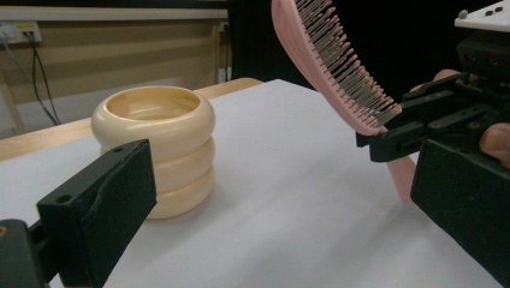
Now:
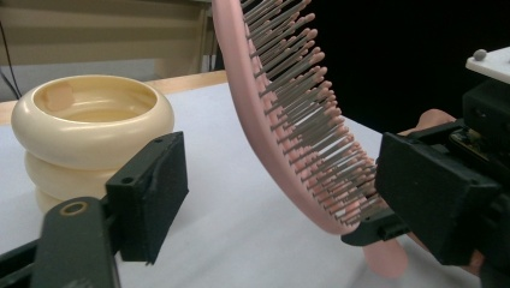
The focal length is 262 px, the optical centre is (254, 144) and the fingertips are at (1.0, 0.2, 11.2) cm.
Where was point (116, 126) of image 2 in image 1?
[167, 123]
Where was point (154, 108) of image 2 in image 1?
[197, 108]
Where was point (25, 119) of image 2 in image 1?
[101, 124]
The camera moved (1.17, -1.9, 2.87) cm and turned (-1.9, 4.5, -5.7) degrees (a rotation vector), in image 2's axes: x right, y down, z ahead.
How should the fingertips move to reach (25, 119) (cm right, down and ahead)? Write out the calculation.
In image 1: (101, 124)
Lens distortion: small
Corrected for the turn = (101, 124) rotated by (1.9, -4.5, 5.7) degrees = (75, 97)
Disparity in x = 75 - 25 = 50 px
Pixels from centre = 75 - 254 = -179 px
Depth = (focal length * move right - pixels from centre * move ahead) / disparity = (262 * 1.17 - (-179) * 2.87) / 50 = (306.54 - (-513.73)) / 50 = 820.27 / 50 = 16.4 cm
Right of the camera ~ -14.5 cm
Down from the camera ~ -1.6 cm
From the fingertips = (right, down, depth) - fingertips = (-14.5, -1.6, 16.4) - (1.0, 0.2, 11.2) = (-15.5, -1.8, 5.2) cm
Between the fingers? no
